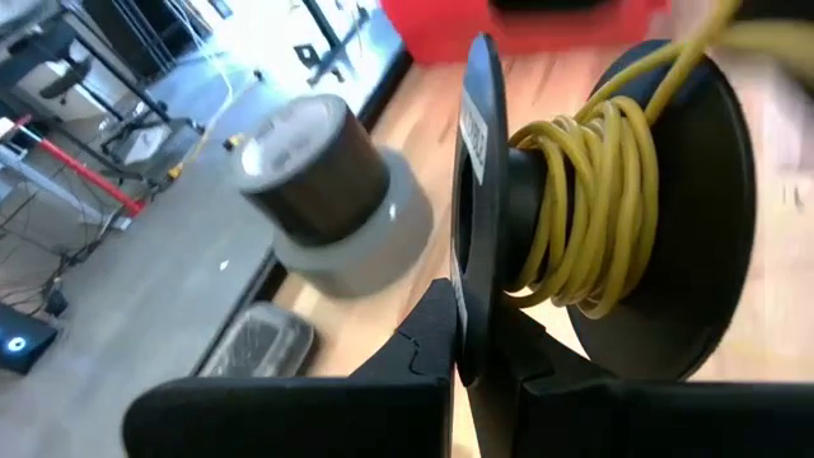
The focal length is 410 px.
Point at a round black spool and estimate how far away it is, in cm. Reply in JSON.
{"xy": [312, 169], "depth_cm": 27.9}
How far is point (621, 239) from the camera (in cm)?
9.2
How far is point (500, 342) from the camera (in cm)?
7.0
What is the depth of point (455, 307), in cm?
8.6
